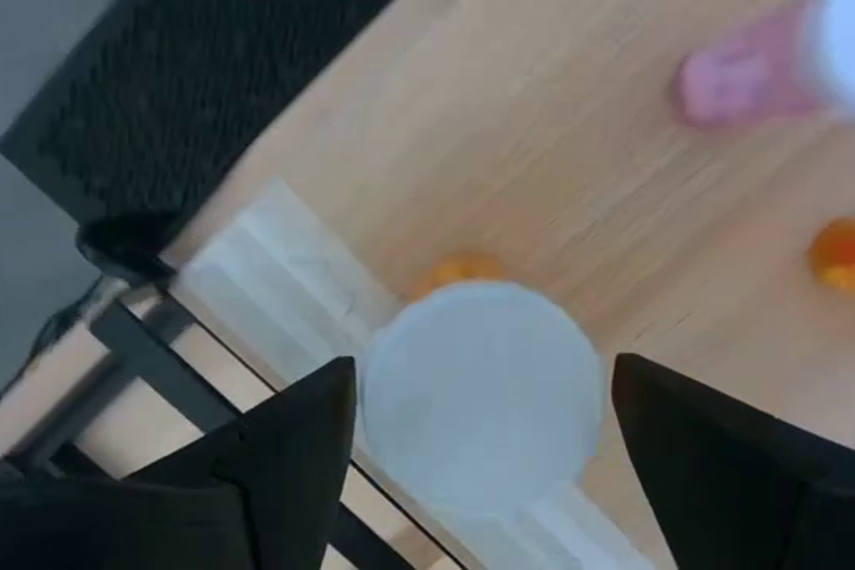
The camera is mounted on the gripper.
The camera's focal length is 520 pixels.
### My hand camera: how far up or down to the pink bottle from my aim? Reply in plain English.
On the wrist cam picture, the pink bottle is away from where the fingers aim, vertically, by 6.3 cm up.

### Depth to the white cap @ <483, 380>, please. Reply in plain English.
From the viewpoint of this photo, the white cap @ <483, 380> is 8.4 cm away.

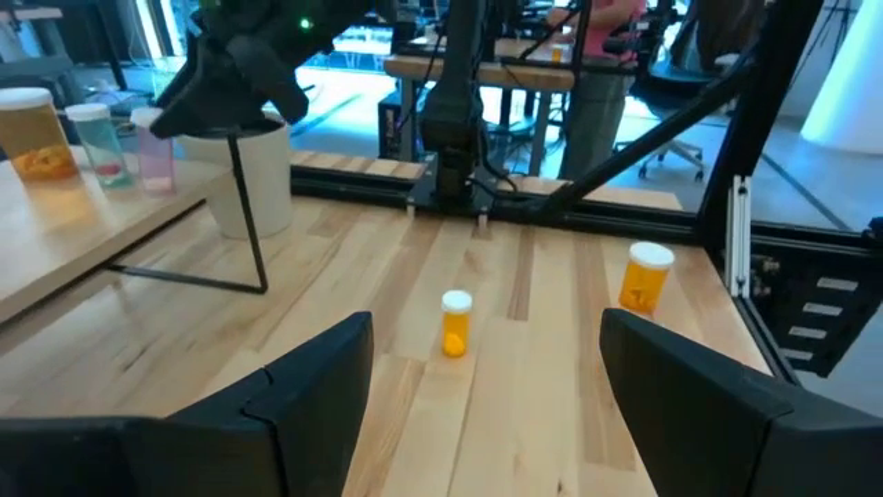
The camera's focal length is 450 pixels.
### My hand camera: how far up or down to the pink bottle @ <155, 149> from my aim? Reply in plain English.
On the wrist cam picture, the pink bottle @ <155, 149> is away from where the fingers aim, vertically, by 1.3 cm up.

### Depth to the white cap @ <649, 254>, please. Reply in plain English.
From the viewpoint of this photo, the white cap @ <649, 254> is 46.7 cm away.

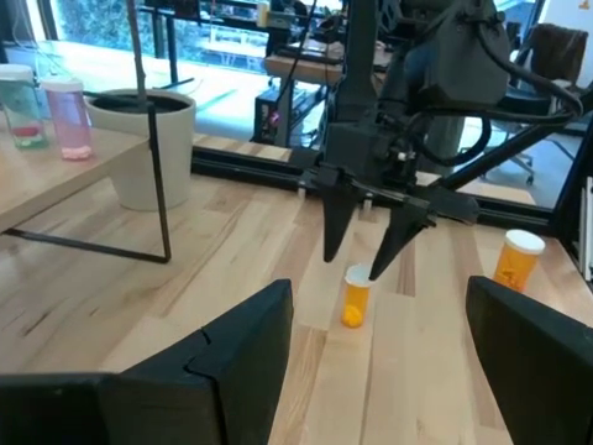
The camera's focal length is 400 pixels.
### My hand camera: how far up or down to the small bottle @ <62, 88> from my aim? Reply in plain English.
On the wrist cam picture, the small bottle @ <62, 88> is away from where the fingers aim, vertically, by 5.1 cm up.

### Depth to the small bottle @ <62, 88>, please. Reply in plain English.
From the viewpoint of this photo, the small bottle @ <62, 88> is 29.7 cm away.

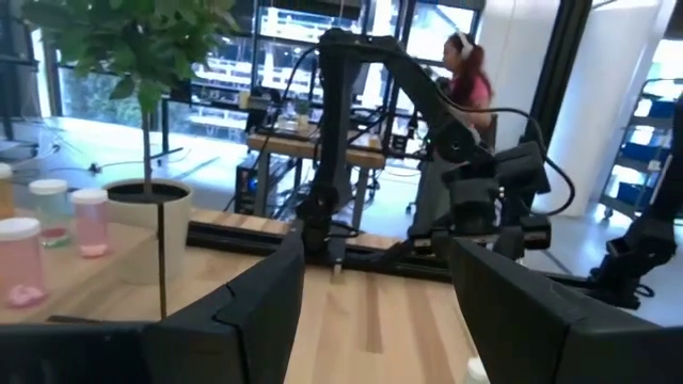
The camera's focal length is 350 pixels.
### My hand camera: how far up or down to the pink bottle @ <22, 281> from my aim? Reply in plain English.
On the wrist cam picture, the pink bottle @ <22, 281> is away from where the fingers aim, vertically, by 9.1 cm down.

### Depth to the pink bottle @ <22, 281>, please. Reply in plain English.
From the viewpoint of this photo, the pink bottle @ <22, 281> is 25.4 cm away.

